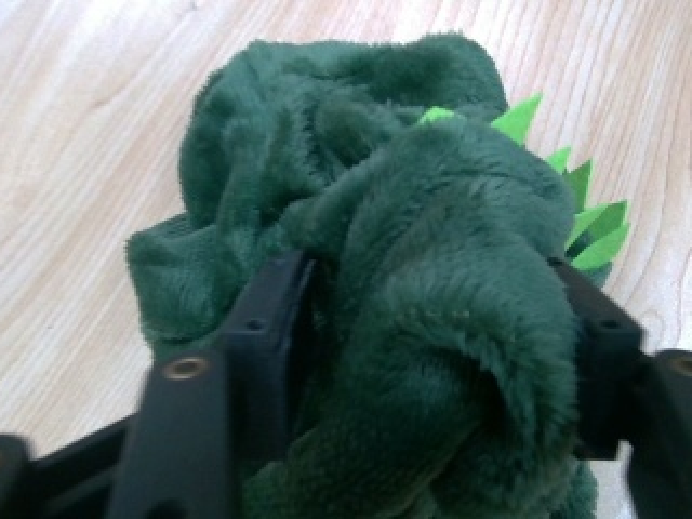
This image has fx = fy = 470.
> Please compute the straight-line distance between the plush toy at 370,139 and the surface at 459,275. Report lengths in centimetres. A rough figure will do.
4
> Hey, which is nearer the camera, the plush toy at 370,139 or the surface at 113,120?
plush toy at 370,139
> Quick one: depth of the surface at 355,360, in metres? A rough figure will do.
0.07
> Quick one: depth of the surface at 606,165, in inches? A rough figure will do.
7
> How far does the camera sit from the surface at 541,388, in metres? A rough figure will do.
0.06
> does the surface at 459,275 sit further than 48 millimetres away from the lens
Yep.
